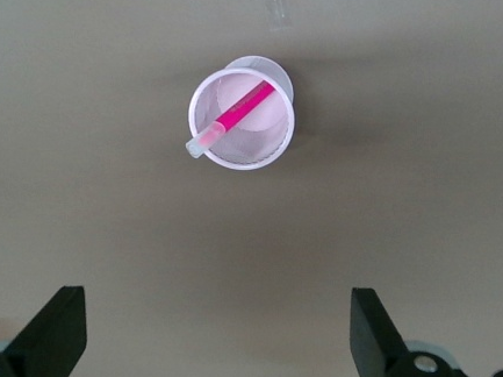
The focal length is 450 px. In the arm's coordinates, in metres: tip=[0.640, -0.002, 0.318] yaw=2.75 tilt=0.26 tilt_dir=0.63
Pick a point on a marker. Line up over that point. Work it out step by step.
Marker: pixel (244, 111)
Where the gripper would land: (280, 94)
Gap right in the picture ≈ -0.029 m
Gap up in the picture ≈ -0.003 m
Picture right, in the arm's axes = (cos(yaw), sin(yaw)) = (cos(2.75), sin(2.75)) = (-0.924, 0.382)
Picture up, in the arm's axes = (-sin(yaw), cos(yaw)) = (-0.382, -0.924)
Move = gap right × picture right + gap up × picture up = -0.029 × (-0.924, 0.382) + (-0.003) × (-0.382, -0.924) = (0.028, -0.008) m
Target = tip + move = (0.640, -0.002) + (0.028, -0.008) = (0.668, -0.010) m
Distance to move = √(0.028² + (-0.008)²) = 0.029 m
Lined up before moving (within 0.02 m)? 0.029 ≥ 0.02, so no
